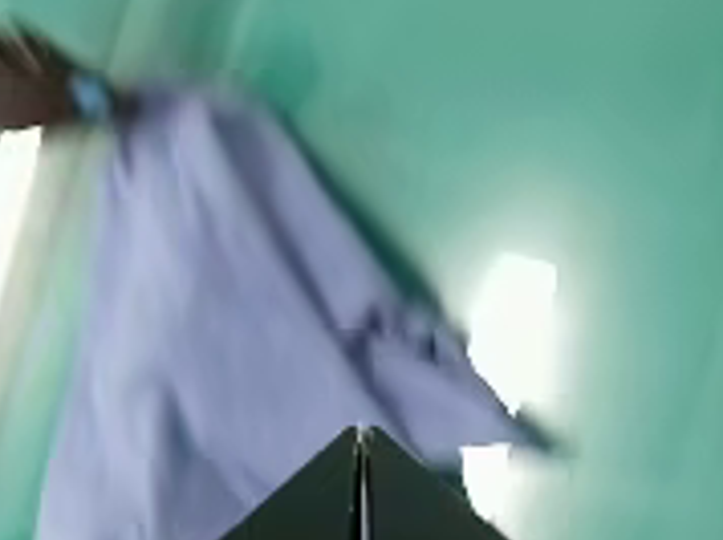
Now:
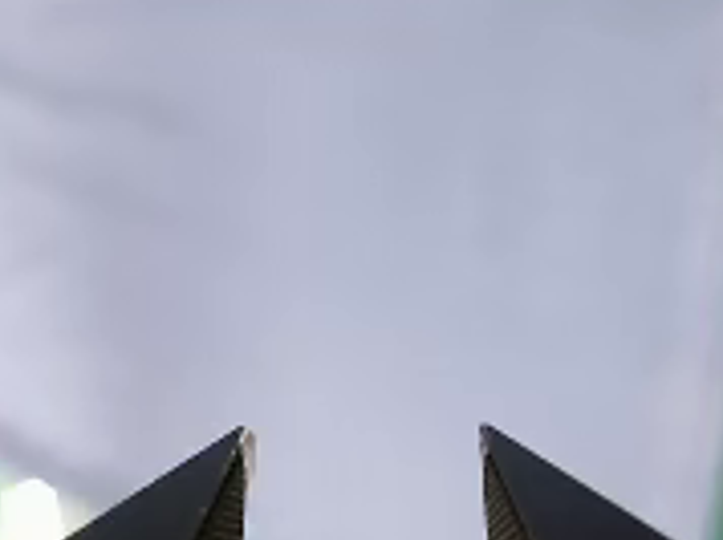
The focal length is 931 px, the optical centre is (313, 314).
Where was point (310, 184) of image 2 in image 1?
[623, 341]
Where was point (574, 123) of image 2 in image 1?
out of view
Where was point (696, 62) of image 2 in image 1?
out of view
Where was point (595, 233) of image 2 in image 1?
out of view
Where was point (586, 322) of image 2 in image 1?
out of view
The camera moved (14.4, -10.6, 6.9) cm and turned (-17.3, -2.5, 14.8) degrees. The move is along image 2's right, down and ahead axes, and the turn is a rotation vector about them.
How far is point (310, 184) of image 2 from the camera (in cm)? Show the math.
In image 1: (623, 341)
Lens distortion: small
With the camera's turn undone = (623, 341) rotated by (17.3, 2.5, -14.8) degrees = (645, -39)
Shift in x = 645 - 310 = 335 px
Pixels from centre = 645 - 313 = 332 px
Depth = (focal length * move right - pixels from centre * move ahead) / shift = (931 * 14.4 - 332 * 6.9) / 335 = (13406.4 - 2290.8) / 335 = 11115.6 / 335 = 33.2 cm
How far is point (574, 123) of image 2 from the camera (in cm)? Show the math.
In image 1: out of view, so can't triangulate
Depth ≈ 27.9 cm
